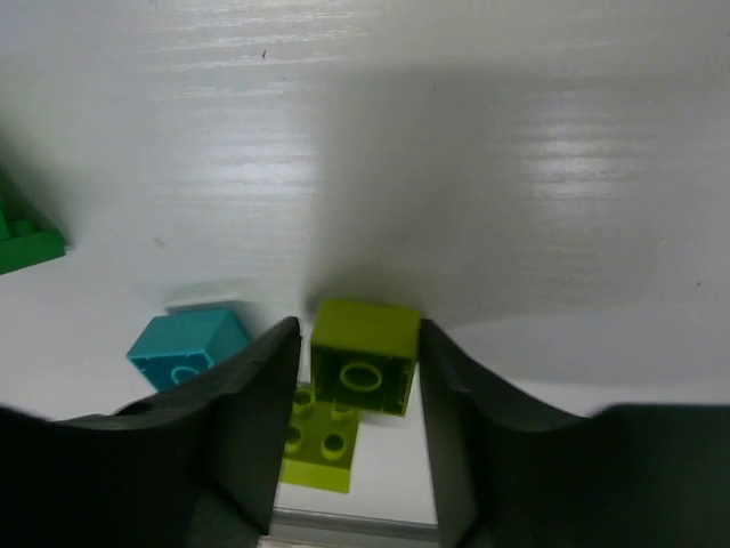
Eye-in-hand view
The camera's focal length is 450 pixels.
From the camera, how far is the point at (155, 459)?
0.055 meters
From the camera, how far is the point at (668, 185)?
0.109 meters
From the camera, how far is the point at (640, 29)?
0.089 meters
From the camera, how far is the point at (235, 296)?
0.154 meters
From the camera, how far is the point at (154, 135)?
0.119 meters
